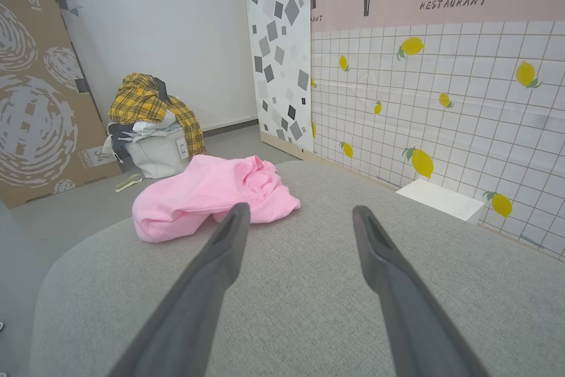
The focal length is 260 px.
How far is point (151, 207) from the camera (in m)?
0.340
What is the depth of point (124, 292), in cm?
29.0
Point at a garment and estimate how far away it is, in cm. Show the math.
Position in the image: (220, 182)
Edge pixels: (133, 207), (281, 180)
Size in the image = sqrt((281 - 133)**2 + (207 - 180)**2) = 150 px
True size ~ 21.6 cm
Depth = focal length * true size / size in the image = 260 * 21.6 / 150 = 37.4 cm
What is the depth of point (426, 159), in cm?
86.9
